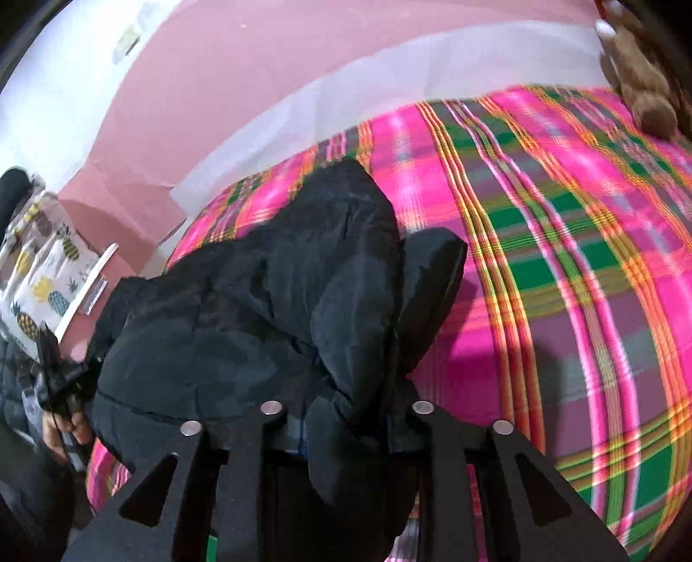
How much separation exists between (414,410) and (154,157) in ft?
3.308

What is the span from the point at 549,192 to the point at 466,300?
0.561 ft

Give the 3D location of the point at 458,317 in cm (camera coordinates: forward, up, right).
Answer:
(19.5, -2.1, 8.9)

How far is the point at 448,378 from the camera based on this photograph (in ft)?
0.559

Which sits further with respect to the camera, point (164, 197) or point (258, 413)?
point (164, 197)

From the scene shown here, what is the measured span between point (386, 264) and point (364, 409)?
6.7cm

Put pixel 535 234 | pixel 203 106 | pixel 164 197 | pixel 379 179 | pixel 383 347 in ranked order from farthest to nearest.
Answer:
1. pixel 164 197
2. pixel 203 106
3. pixel 379 179
4. pixel 535 234
5. pixel 383 347

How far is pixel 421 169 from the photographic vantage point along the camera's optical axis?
0.334 m

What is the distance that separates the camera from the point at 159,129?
1.870 ft

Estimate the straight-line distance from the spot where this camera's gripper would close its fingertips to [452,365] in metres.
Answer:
0.090

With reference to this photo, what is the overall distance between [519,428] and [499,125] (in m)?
0.442

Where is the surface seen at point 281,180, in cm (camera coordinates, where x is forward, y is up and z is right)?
(53.3, 24.0, -13.6)

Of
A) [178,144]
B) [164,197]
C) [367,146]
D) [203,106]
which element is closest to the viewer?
[367,146]

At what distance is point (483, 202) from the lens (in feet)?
0.830

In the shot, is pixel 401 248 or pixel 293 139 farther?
pixel 293 139

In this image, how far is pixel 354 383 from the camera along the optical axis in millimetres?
94

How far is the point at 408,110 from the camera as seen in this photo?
1.544ft

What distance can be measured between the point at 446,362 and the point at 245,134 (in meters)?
0.713

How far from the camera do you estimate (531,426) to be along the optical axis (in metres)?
0.121

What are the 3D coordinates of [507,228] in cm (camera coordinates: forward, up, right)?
(21.9, 6.0, 15.9)

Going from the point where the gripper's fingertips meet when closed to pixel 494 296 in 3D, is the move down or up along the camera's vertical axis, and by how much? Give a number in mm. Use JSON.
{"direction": "up", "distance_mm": 31}

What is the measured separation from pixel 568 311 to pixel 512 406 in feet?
0.276

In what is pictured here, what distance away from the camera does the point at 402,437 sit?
0.072 metres

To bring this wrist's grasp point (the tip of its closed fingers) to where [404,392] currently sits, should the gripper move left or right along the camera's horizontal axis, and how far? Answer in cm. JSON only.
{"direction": "right", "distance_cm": 2.1}

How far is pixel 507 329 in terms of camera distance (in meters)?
0.168

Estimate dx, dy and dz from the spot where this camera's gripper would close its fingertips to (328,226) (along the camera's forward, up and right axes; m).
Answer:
(0.033, 0.076, -0.011)
